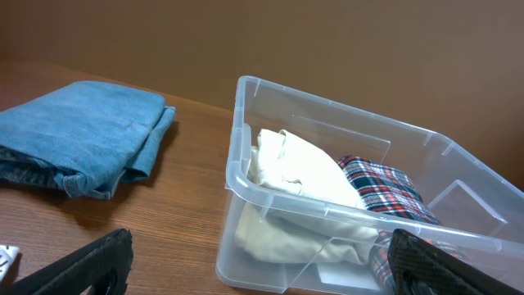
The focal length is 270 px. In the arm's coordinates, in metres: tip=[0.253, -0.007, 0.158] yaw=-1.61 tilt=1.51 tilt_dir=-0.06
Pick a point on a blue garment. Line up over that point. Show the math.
Blue garment: pixel (80, 135)
Going straight down, the gripper lands: below the image
Error right in the image ≈ -0.183 m
Error up in the image ≈ 0.207 m
Image right, in the arm's axes = (cos(yaw), sin(yaw)) = (cos(-1.61), sin(-1.61)) = (-0.039, -0.999)
Image up, in the arm's axes = (-sin(yaw), cos(yaw)) = (0.999, -0.039)
Move = error right × image right + error up × image up = -0.183 × (-0.039, -0.999) + 0.207 × (0.999, -0.039) = (0.214, 0.175) m
Goal = tip + move = (0.253, -0.007) + (0.214, 0.175) = (0.467, 0.168) m
Distance to move = √(0.214² + 0.175²) = 0.276 m
Lined up before moving (within 0.02 m)? 0.276 ≥ 0.02, so no
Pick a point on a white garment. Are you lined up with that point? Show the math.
White garment: pixel (293, 169)
Going straight down, the gripper lands: below the image
Error right in the image ≈ 0.071 m
Error up in the image ≈ 0.212 m
Image right, in the arm's axes = (cos(yaw), sin(yaw)) = (cos(-1.61), sin(-1.61)) = (-0.039, -0.999)
Image up, in the arm's axes = (-sin(yaw), cos(yaw)) = (0.999, -0.039)
Move = error right × image right + error up × image up = 0.071 × (-0.039, -0.999) + 0.212 × (0.999, -0.039) = (0.209, -0.079) m
Goal = tip + move = (0.253, -0.007) + (0.209, -0.079) = (0.462, -0.086) m
Distance to move = √(0.209² + (-0.079)²) = 0.223 m
Lined up (within 0.02 m)? 0.223 ≥ 0.02, so no
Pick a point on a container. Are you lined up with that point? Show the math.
Container: pixel (473, 201)
Going straight down, the gripper lands: below the image
Error right in the image ≈ 0.342 m
Error up in the image ≈ 0.223 m
Image right, in the arm's axes = (cos(yaw), sin(yaw)) = (cos(-1.61), sin(-1.61)) = (-0.039, -0.999)
Image up, in the arm's axes = (-sin(yaw), cos(yaw)) = (0.999, -0.039)
Move = error right × image right + error up × image up = 0.342 × (-0.039, -0.999) + 0.223 × (0.999, -0.039) = (0.209, -0.350) m
Goal = tip + move = (0.253, -0.007) + (0.209, -0.350) = (0.462, -0.357) m
Distance to move = √(0.209² + (-0.350)²) = 0.408 m
Lined up (within 0.02 m)? 0.408 ≥ 0.02, so no
